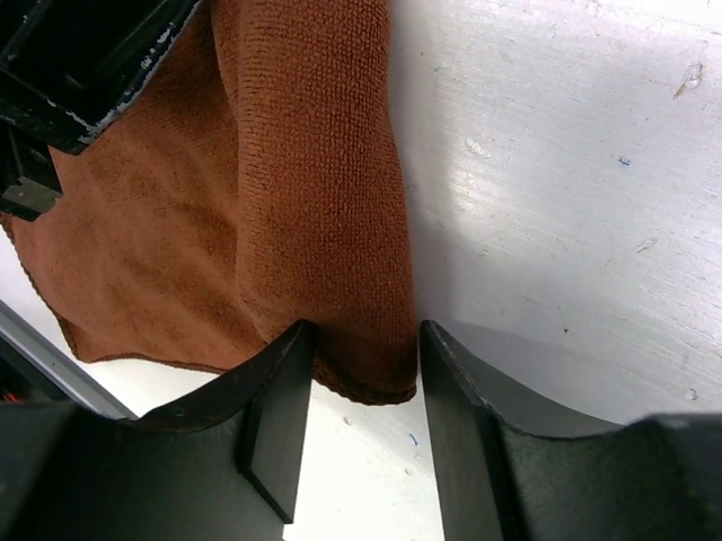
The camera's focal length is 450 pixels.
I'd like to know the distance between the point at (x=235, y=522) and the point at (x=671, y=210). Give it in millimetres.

114 mm

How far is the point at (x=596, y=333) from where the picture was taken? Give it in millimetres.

124 mm

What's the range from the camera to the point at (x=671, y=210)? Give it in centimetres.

10.5 cm

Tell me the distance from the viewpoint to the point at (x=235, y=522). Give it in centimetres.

7.1 cm

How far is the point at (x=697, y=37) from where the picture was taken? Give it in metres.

0.093 m

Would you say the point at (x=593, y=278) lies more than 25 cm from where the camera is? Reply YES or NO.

NO

